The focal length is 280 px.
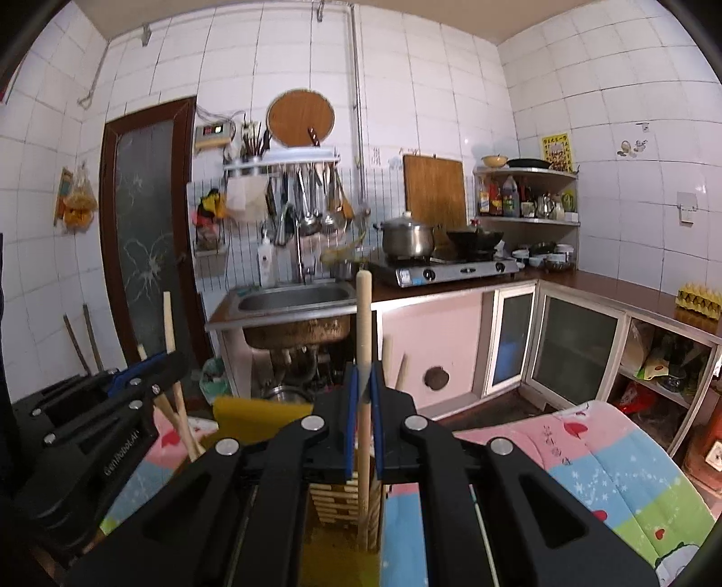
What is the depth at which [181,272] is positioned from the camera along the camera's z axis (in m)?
1.279

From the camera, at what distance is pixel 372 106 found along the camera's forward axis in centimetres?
136.5

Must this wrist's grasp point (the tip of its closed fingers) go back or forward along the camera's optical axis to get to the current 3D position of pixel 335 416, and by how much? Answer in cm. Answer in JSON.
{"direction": "back", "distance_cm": 4.7}

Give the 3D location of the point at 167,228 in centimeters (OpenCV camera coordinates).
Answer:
(-105.6, -36.9, 120.7)

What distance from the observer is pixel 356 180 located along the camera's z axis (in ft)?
4.713

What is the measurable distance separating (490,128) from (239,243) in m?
1.902

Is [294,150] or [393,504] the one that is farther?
[294,150]

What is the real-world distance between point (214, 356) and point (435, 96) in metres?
2.164

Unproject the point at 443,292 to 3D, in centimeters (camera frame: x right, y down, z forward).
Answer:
(32.7, -1.4, 108.6)

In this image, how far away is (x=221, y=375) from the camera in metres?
1.288

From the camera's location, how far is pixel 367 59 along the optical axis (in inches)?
50.09

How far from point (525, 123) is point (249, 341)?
238.3 cm

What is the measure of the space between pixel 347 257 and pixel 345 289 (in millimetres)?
298

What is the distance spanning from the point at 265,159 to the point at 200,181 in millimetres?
378

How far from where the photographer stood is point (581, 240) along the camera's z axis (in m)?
1.406

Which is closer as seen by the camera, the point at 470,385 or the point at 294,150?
the point at 294,150

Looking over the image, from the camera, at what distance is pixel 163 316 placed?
4.277 ft

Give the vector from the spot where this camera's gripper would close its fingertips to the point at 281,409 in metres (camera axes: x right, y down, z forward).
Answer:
(-0.058, 0.043, 0.050)

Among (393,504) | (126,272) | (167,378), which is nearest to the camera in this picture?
(167,378)

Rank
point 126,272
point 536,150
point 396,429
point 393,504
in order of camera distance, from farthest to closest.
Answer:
1. point 536,150
2. point 126,272
3. point 393,504
4. point 396,429

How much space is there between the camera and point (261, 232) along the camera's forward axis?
1.361 meters

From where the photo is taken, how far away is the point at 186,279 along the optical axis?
1.297 metres

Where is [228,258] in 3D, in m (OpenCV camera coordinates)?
(-0.704, -0.201, 1.337)

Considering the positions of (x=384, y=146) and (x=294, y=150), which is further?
(x=384, y=146)

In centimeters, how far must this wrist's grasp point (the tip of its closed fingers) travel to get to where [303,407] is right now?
8.0

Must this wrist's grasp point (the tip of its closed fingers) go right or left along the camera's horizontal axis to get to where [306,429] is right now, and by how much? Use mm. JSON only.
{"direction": "left", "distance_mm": 17}

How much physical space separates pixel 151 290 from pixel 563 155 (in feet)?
9.091
